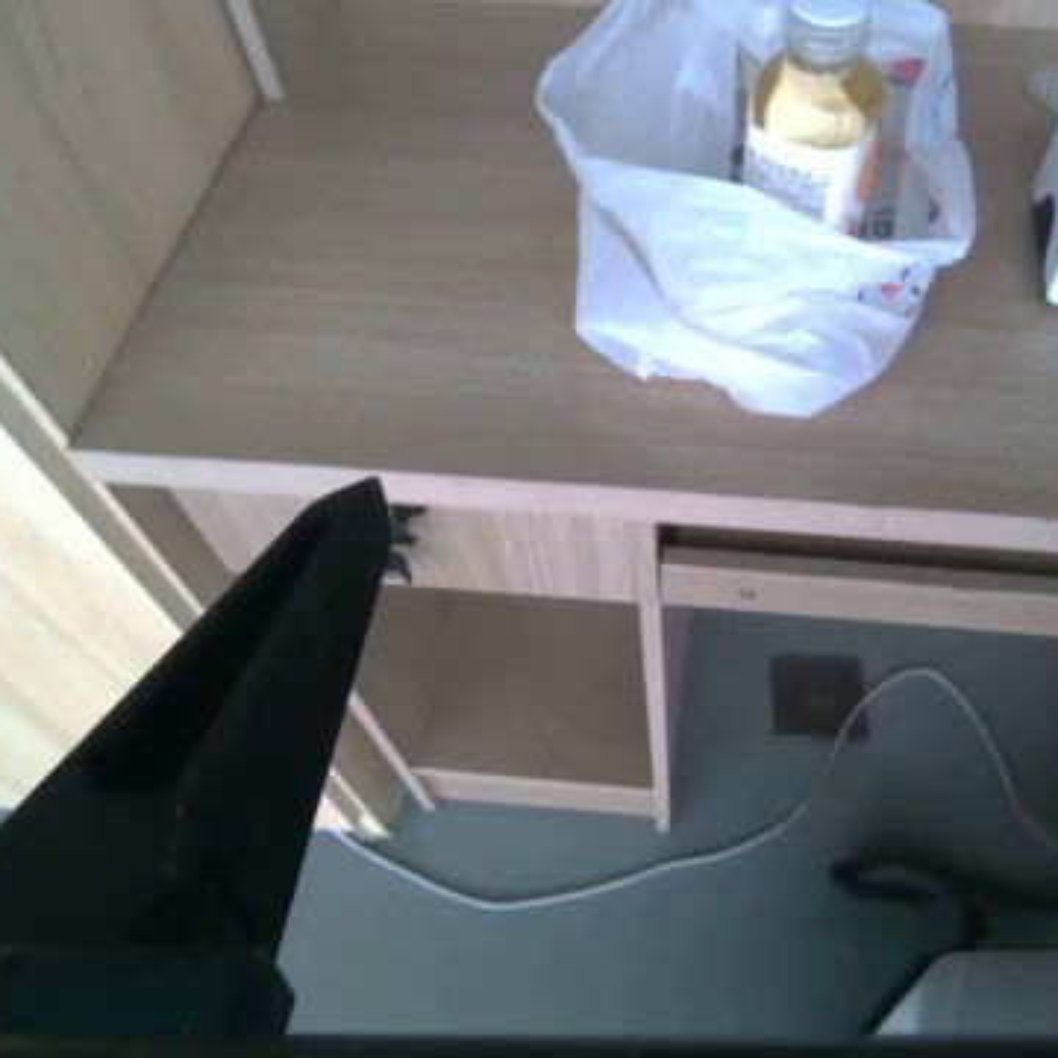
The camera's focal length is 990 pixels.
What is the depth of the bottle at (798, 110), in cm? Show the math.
True size ≈ 6.3 cm
Edges: (749, 105), (878, 119)
Size in the image = √((878 - 749)² + (119 - 105)²) = 130 px
Distance from the camera = focal length · true size / size in the image = 990 · 6.3 / 130 = 48.0 cm
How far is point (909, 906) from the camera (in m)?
1.074
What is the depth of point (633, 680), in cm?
109.9
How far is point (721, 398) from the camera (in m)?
0.548
